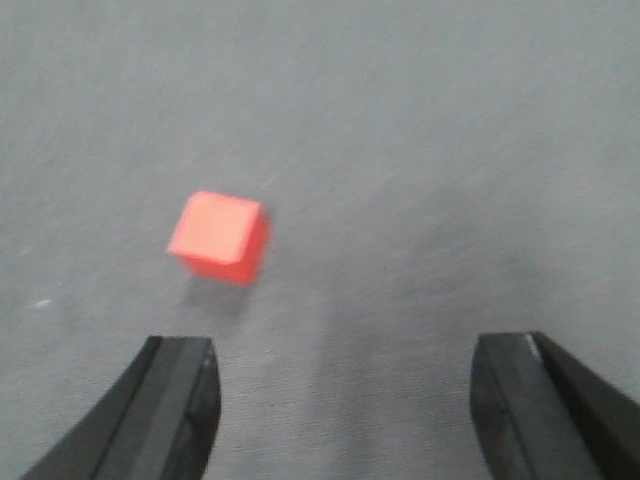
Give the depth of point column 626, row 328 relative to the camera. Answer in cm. Approx. 30 cm.
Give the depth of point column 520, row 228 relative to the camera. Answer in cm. Approx. 33 cm.
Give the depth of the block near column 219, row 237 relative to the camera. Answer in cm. Approx. 31 cm.
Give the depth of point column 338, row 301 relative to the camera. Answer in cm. Approx. 32 cm.
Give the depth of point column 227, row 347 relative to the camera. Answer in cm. Approx. 32 cm.
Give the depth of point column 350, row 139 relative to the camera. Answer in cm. Approx. 37 cm.
